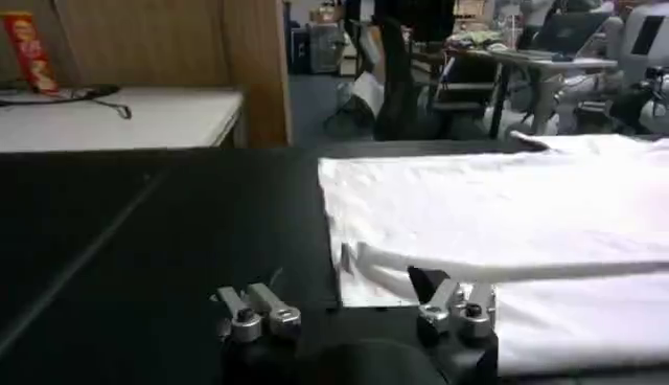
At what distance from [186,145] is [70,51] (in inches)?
35.79

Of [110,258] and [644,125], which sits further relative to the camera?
[644,125]

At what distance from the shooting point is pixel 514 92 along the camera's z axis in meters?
3.06

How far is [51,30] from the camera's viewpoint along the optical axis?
1.13 meters

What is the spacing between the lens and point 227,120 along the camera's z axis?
0.80m

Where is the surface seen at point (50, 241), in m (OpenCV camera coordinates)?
(-0.288, 0.049, 0.351)

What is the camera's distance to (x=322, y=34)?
5594 millimetres

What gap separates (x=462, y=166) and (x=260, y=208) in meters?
0.29

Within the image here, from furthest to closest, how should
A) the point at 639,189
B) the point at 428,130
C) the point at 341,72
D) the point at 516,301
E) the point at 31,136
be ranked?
1. the point at 341,72
2. the point at 428,130
3. the point at 31,136
4. the point at 639,189
5. the point at 516,301

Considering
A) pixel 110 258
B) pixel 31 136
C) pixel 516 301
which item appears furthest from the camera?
pixel 31 136

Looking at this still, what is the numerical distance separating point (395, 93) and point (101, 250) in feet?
5.17

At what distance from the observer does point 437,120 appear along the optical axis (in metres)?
1.58

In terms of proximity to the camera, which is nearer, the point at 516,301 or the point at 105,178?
the point at 516,301

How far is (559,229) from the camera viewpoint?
354 mm

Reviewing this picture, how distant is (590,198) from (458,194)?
0.503ft

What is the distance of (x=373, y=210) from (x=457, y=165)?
0.18 meters

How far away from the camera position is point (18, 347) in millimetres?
240

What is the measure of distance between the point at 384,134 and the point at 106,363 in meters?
1.69

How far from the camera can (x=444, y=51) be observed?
7.113ft

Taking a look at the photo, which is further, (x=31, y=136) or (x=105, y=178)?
(x=31, y=136)

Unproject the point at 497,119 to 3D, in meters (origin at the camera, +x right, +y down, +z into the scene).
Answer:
(1.249, -0.553, 2.600)

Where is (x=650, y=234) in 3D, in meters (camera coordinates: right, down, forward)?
(0.318, 0.042, 0.343)

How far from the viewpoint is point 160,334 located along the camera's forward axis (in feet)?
0.82
